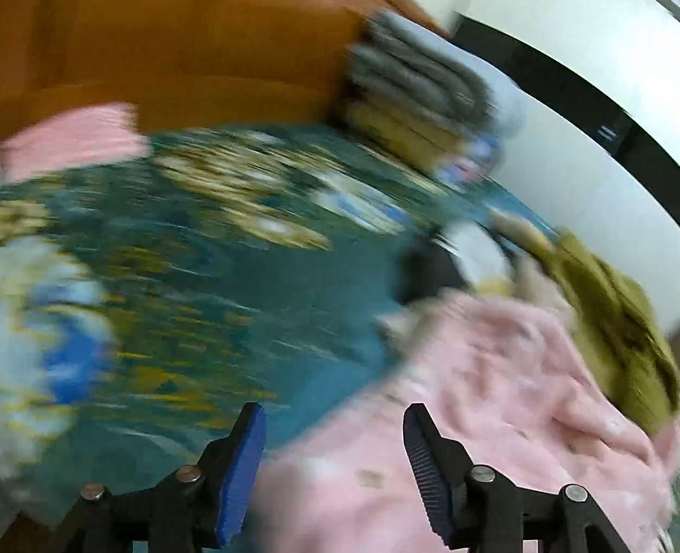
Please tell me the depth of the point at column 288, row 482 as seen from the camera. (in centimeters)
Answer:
About 13.4 centimeters.
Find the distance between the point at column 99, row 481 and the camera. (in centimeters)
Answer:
About 12.4 centimeters.
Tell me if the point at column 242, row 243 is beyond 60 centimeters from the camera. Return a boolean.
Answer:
False
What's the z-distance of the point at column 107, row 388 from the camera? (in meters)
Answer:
About 0.170 meters.
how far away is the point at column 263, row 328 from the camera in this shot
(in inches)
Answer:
About 10.7 inches.
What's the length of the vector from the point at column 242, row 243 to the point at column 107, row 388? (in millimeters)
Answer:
About 226 millimeters.
